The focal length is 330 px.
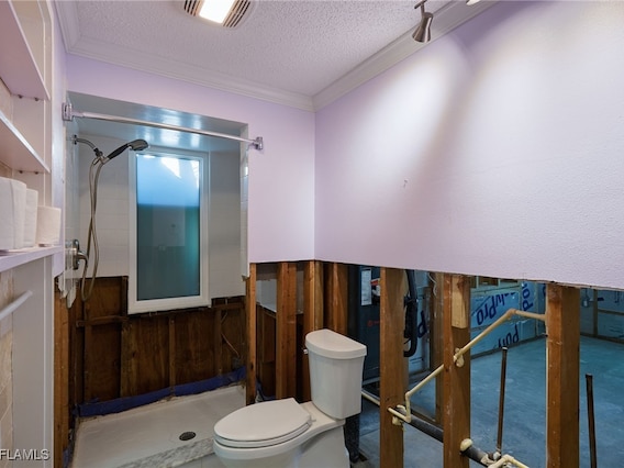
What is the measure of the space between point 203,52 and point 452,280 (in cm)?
176

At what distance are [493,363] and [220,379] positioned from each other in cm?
319

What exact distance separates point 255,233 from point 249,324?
2.02 ft

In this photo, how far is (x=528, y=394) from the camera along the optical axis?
10.4 ft

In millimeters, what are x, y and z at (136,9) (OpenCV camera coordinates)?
(-775, -998, 1496)

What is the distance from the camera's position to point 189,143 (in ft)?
9.23

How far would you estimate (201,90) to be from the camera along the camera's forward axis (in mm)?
2089

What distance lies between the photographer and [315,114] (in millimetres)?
2462

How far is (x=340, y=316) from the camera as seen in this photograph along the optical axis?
2.30 metres

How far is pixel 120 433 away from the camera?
2420 mm

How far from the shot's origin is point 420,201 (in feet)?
5.27

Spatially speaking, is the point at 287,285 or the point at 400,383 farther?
the point at 287,285

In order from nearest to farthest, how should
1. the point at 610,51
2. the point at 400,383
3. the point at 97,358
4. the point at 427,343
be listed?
the point at 610,51, the point at 400,383, the point at 97,358, the point at 427,343

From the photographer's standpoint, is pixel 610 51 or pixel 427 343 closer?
pixel 610 51

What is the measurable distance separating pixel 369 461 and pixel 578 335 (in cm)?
170

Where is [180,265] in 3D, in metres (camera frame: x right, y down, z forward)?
(-1.20, 0.29, 3.08)

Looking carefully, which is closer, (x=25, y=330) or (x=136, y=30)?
(x=25, y=330)

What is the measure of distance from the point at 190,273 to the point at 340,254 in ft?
5.34

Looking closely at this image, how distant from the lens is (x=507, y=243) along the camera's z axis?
4.10 feet

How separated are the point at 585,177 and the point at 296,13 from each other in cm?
134

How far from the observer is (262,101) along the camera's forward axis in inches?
89.5

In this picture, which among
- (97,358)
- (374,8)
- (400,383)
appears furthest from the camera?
(97,358)

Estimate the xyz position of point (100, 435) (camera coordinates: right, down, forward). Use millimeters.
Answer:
(-1493, 1428, 2398)
